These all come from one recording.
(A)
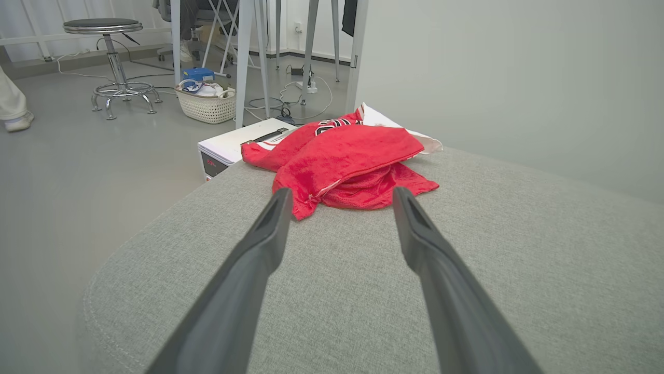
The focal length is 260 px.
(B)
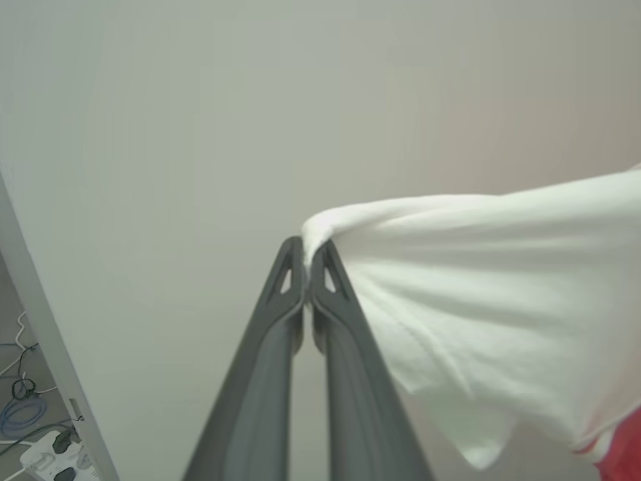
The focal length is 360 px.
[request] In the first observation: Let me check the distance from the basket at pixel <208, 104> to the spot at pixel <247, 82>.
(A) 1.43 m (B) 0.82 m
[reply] (B) 0.82 m
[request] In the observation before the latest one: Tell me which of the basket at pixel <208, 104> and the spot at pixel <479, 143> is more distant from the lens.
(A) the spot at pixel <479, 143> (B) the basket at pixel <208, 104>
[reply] (B) the basket at pixel <208, 104>
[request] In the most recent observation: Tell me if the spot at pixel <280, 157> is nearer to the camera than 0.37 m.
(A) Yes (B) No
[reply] (A) Yes
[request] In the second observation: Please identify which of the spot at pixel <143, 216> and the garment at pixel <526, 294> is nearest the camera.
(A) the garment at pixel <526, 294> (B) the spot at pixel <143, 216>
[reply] (A) the garment at pixel <526, 294>
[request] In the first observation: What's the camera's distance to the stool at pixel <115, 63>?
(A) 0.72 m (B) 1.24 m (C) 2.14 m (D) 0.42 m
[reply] (B) 1.24 m
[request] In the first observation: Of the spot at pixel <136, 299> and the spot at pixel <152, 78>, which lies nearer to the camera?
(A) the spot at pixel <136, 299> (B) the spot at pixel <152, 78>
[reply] (A) the spot at pixel <136, 299>
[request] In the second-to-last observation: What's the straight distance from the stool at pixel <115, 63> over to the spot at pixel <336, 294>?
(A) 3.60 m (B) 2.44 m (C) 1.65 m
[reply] (C) 1.65 m
